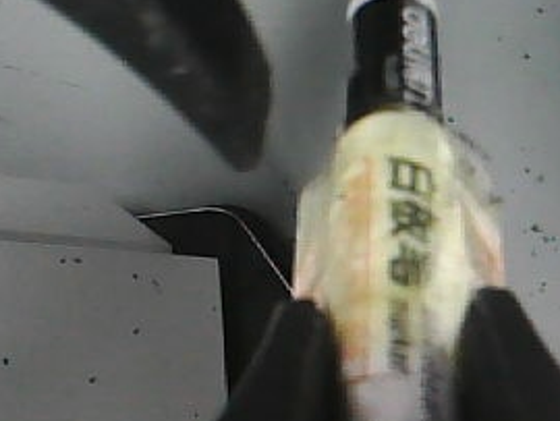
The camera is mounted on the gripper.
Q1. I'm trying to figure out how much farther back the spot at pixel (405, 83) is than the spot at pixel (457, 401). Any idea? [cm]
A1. 3.4 cm

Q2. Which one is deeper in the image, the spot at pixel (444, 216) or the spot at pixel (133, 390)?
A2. the spot at pixel (133, 390)

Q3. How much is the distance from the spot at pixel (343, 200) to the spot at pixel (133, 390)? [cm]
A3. 65.3 cm

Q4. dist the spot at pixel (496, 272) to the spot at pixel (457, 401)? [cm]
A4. 2.7 cm

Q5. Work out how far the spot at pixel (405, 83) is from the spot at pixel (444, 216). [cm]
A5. 2.4 cm

